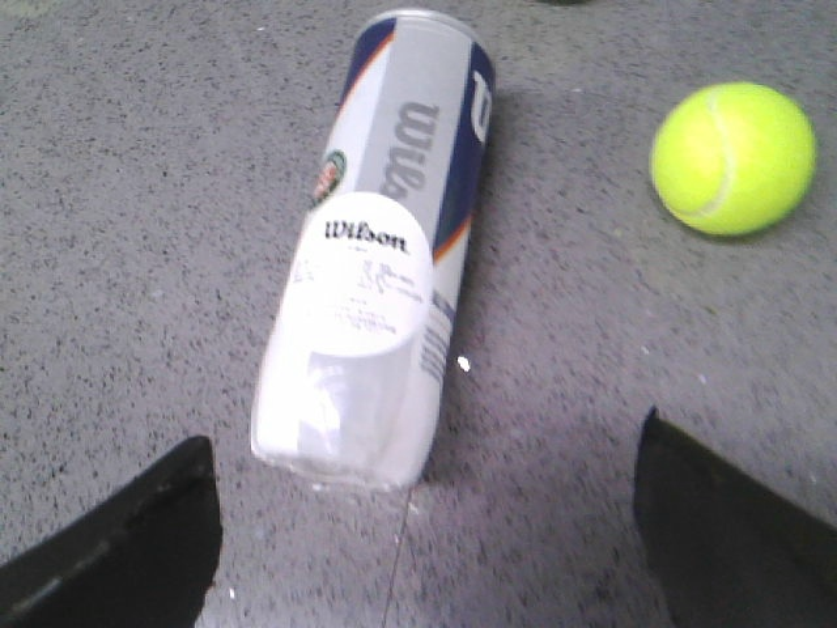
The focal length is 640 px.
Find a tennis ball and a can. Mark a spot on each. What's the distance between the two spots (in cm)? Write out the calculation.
Tennis ball: pixel (734, 153), depth ≈ 27.4 cm
Can: pixel (356, 356), depth ≈ 23.8 cm
Gap across the image ≈ 17.7 cm
Depth gap = 27.4 - 23.8 = 3.6 cm
Total distance = √(gap across the image² + depth gap²) = √(17.7² + 3.6²) = 18.1 cm
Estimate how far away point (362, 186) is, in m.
0.27
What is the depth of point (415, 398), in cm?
24.5
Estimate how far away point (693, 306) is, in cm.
30.5
